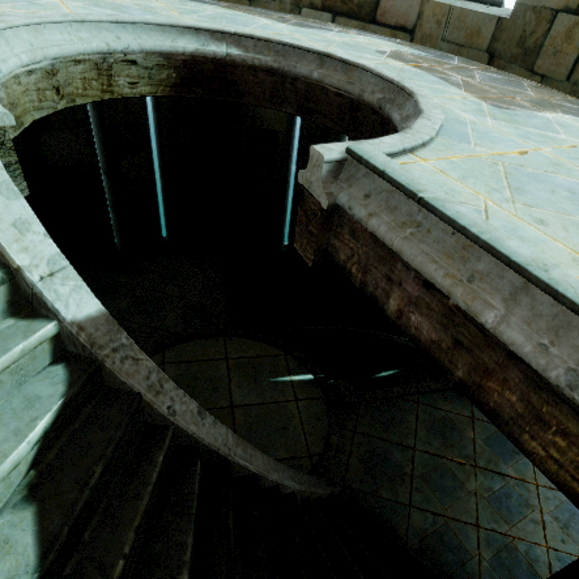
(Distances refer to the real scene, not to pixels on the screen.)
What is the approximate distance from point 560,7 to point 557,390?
18.7 ft

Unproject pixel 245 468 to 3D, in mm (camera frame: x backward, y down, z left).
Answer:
(-3490, 1562, 375)

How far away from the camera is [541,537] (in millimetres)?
5023

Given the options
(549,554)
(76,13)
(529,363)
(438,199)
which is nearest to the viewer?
(529,363)

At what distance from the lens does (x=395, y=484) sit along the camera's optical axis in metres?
5.50

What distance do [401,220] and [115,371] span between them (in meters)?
2.03

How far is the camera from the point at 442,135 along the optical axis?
10.2 ft

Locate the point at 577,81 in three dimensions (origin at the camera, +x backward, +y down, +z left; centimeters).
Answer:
(-509, -246, -347)

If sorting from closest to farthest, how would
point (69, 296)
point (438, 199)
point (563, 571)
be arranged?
point (438, 199), point (69, 296), point (563, 571)

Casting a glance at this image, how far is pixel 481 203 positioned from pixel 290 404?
494cm

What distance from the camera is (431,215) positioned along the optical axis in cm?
192

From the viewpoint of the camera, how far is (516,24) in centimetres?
566

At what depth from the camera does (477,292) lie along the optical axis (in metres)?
1.69

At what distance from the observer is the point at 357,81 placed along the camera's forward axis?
453 cm

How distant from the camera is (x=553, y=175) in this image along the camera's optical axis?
2734 mm

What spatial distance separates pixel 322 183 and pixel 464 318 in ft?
3.55

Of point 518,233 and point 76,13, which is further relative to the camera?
point 76,13

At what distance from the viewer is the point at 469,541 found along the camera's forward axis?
4925mm

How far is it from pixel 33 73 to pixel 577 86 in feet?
18.8

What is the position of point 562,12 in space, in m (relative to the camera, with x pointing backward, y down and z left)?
(-5.16, -3.25, -3.27)

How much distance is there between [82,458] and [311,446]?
156 inches

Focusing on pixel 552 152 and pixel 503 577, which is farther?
pixel 503 577

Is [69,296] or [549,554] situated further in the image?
[549,554]
